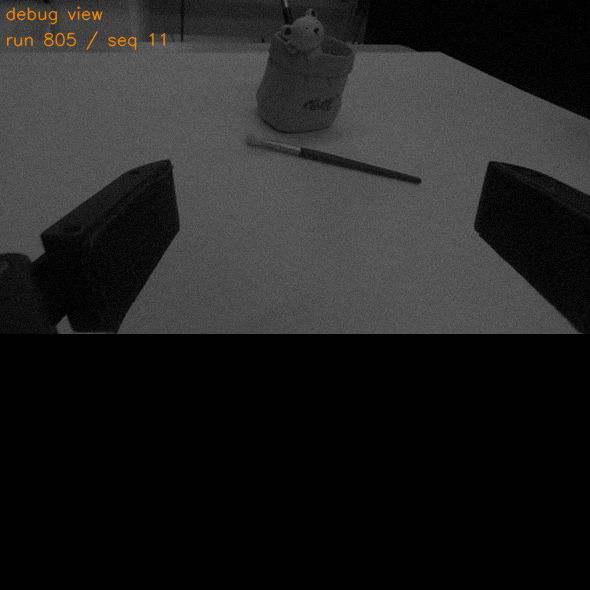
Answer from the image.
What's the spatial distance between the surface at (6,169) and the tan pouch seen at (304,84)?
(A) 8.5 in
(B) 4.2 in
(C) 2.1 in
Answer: (A)
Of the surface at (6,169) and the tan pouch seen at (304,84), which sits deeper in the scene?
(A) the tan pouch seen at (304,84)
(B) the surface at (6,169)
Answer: (A)
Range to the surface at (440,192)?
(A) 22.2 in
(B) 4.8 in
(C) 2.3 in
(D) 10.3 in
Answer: (D)
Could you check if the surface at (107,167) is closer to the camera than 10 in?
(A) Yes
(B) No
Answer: (A)
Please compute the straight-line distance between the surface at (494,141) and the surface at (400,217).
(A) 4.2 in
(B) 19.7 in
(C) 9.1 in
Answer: (C)
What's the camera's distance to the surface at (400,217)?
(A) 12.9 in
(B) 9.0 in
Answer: (B)
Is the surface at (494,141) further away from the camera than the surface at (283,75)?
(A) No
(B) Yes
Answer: (B)
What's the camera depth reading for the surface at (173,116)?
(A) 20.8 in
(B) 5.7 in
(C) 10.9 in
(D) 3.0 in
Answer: (C)
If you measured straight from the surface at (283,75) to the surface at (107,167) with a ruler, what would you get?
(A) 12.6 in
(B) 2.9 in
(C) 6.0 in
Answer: (C)
